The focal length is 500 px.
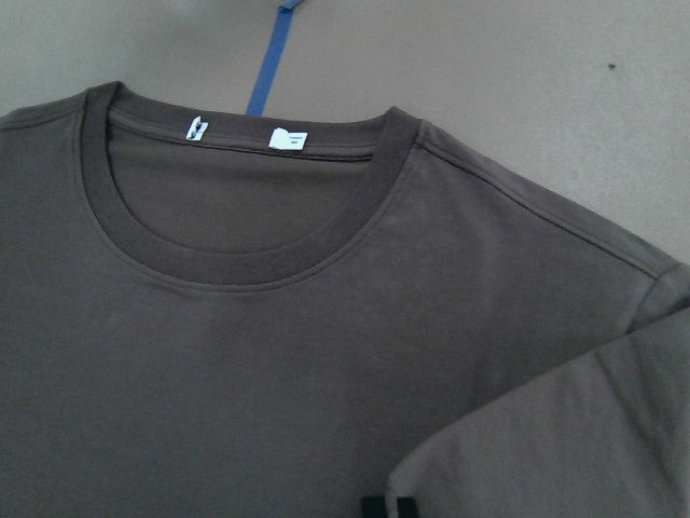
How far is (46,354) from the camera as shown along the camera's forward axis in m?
0.255

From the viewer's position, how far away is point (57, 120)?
0.994 feet

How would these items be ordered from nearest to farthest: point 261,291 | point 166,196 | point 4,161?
point 261,291 → point 166,196 → point 4,161

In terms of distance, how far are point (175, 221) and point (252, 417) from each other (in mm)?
113

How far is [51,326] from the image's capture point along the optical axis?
26.0 centimetres

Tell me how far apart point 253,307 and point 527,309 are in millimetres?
131

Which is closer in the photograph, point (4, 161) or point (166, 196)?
point (166, 196)

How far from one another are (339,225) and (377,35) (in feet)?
0.394

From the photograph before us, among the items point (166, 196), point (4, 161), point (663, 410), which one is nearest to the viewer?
point (663, 410)

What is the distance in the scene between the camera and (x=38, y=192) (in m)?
0.288

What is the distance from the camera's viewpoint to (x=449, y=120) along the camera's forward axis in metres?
0.267

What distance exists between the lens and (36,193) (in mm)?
288

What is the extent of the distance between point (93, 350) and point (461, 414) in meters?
0.183

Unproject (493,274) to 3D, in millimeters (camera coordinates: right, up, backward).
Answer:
(70, -8, -236)

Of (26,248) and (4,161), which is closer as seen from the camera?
(26,248)

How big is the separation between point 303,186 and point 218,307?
7.7 cm

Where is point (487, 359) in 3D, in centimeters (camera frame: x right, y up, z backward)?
(6.4, -4.6, -22.4)

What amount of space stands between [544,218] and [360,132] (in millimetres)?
105

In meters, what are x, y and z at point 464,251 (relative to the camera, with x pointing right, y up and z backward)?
(0.057, 0.003, -0.242)

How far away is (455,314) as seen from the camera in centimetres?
23.3

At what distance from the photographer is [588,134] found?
0.831ft

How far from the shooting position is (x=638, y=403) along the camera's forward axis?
208 mm

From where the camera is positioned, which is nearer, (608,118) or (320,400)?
(320,400)
